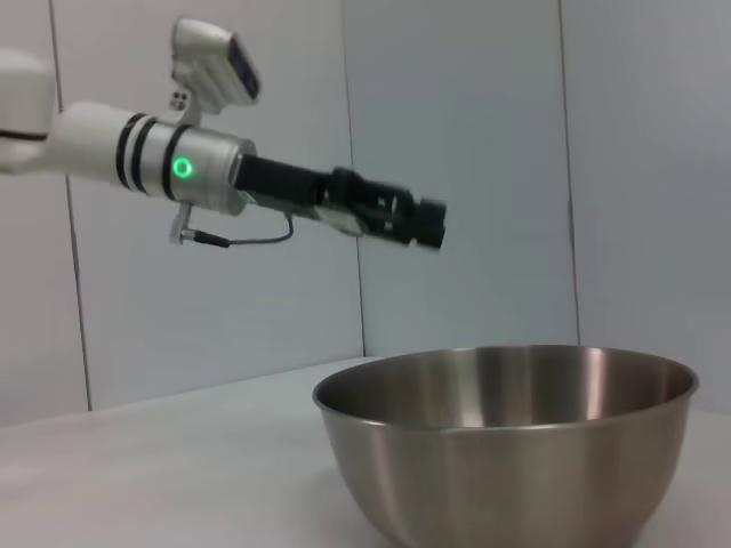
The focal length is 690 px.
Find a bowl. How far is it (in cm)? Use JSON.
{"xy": [531, 445], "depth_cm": 30.1}
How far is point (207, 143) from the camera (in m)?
0.494
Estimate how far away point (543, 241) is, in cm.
75.6
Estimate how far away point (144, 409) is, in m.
0.804
